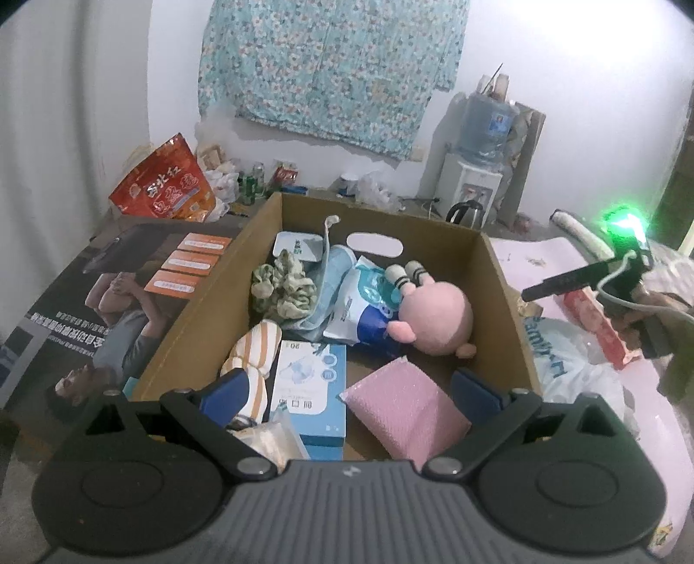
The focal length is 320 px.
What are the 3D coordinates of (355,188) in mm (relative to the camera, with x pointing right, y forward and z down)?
(61, 1825, -637)

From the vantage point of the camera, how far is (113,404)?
76 mm

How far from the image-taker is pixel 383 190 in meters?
1.771

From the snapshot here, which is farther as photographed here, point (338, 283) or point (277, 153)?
point (277, 153)

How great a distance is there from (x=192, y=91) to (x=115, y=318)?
1.452 m

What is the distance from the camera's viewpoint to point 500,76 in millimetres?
1188

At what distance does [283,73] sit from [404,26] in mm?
649

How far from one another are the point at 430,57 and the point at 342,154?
0.762 metres

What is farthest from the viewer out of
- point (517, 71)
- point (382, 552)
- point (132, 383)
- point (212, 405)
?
point (517, 71)

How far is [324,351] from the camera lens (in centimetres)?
31.7

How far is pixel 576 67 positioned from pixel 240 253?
2.071 metres

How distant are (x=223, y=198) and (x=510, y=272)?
1474 millimetres

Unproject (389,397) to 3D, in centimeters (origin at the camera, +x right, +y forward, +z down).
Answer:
(3.9, 27.5, 8.7)

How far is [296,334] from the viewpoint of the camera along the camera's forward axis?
1.111 ft

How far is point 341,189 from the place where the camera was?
6.142 feet

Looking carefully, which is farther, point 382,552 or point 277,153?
point 277,153

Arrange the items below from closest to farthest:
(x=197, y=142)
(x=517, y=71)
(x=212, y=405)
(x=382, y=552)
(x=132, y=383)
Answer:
(x=382, y=552) → (x=212, y=405) → (x=132, y=383) → (x=517, y=71) → (x=197, y=142)

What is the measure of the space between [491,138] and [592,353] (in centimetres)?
144.5

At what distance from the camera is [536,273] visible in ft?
1.610

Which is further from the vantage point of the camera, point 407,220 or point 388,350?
point 407,220

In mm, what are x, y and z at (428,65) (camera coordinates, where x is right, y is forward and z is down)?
(395, 1215, -1105)

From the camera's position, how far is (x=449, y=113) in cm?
147.9

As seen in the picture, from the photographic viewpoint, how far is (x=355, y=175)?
6.001ft
